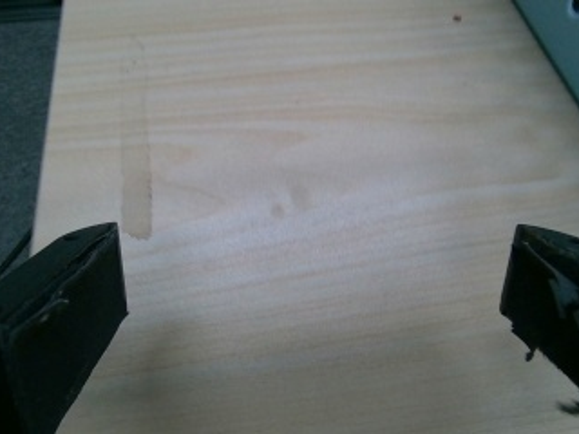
(1) Please report the distance between the lens and pixel (281, 26).
Solution: Roughly 163 mm
(2) Give me the direct distance from pixel (234, 293) to the faint vertical stain near (136, 194).
Solution: Roughly 47 mm
(3) Under 200 mm from the camera, pixel (545, 389)? Yes or no?
Solution: Yes
